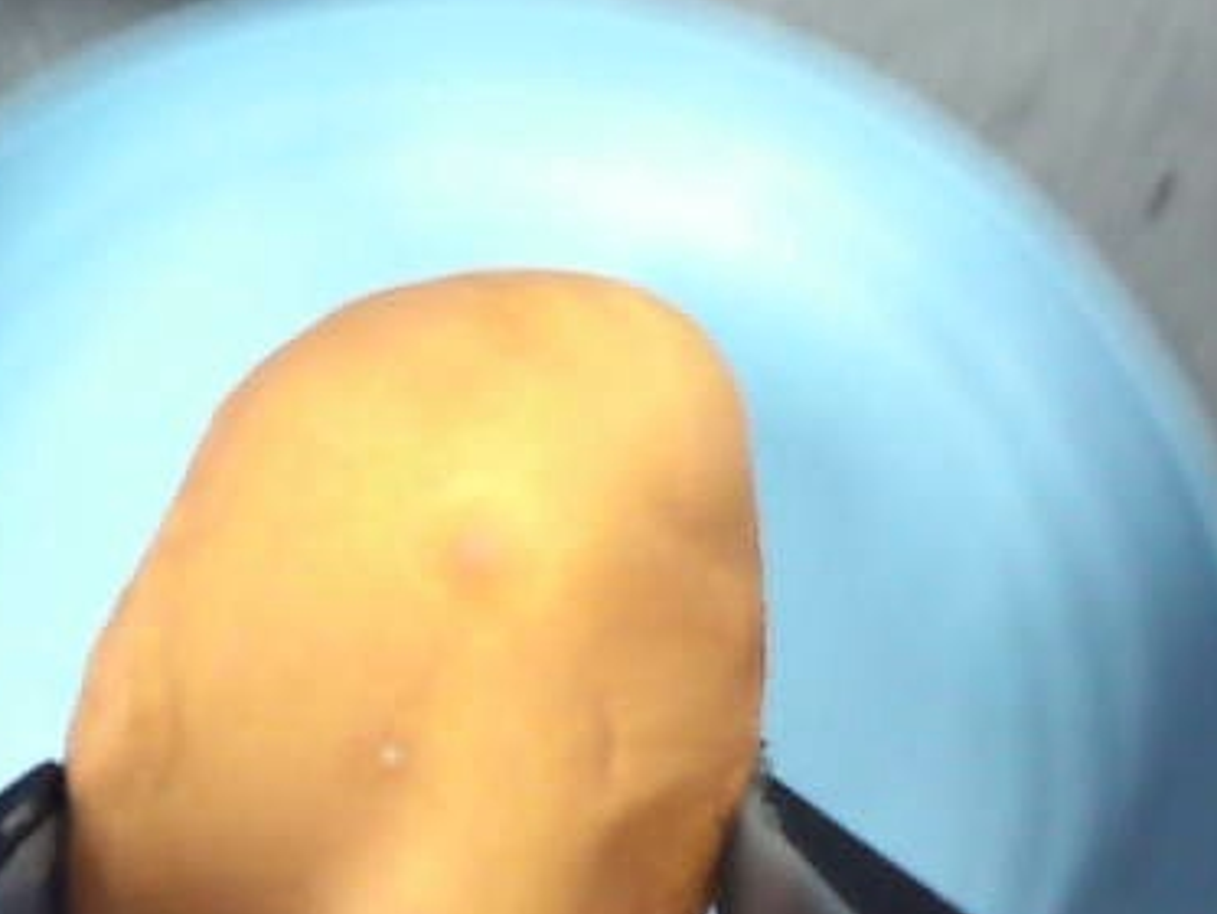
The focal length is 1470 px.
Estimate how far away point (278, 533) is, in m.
0.109
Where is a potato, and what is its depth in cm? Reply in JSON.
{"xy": [415, 732], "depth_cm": 10.2}
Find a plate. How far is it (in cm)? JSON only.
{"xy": [1026, 687], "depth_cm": 19.9}
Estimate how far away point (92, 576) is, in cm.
21.1
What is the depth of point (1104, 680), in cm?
19.6
